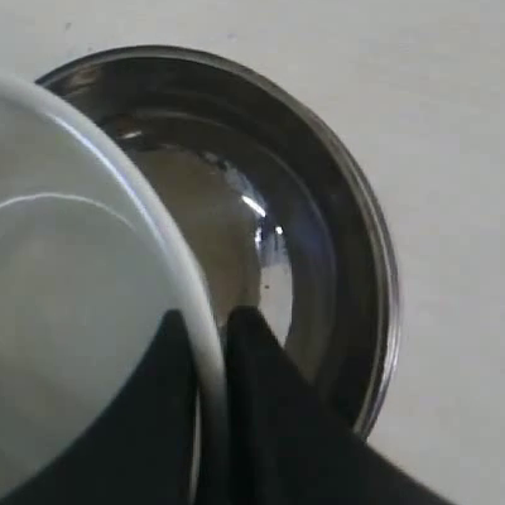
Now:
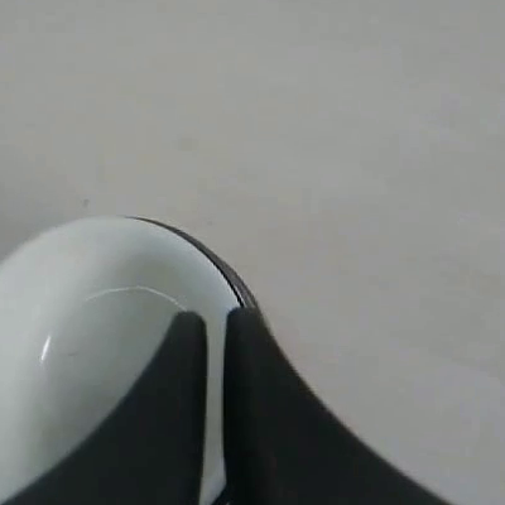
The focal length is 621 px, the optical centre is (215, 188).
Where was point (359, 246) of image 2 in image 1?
[437, 44]
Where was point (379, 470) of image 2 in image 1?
on the gripper
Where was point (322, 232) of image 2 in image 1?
[382, 31]
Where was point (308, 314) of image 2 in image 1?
[368, 147]
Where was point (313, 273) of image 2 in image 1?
[372, 89]
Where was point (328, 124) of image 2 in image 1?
out of view
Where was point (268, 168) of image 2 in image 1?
out of view
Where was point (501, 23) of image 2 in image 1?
out of view
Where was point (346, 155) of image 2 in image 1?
out of view
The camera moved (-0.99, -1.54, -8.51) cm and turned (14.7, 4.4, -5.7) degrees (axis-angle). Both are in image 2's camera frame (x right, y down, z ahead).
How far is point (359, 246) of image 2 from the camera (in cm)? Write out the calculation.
In image 1: (437, 44)
Lens distortion: small
With the camera's turn undone = (437, 44) rotated by (-14.7, -4.4, 5.7) degrees = (385, 226)
Shift in x = 385 - 359 = 26 px
Pixels from centre = 385 - 215 = 170 px
Depth = (focal length * move right - pixels from centre * move ahead) / shift = (621 * (-0.99) - 170 * (-8.51)) / 26 = (-614.79 - (-1446.7)) / 26 = 831.91 / 26 = 32.0 cm
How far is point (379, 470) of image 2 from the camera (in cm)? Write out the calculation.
In image 1: it moves with the camera, so can't triangulate
Estimated depth ≈ 6.9 cm
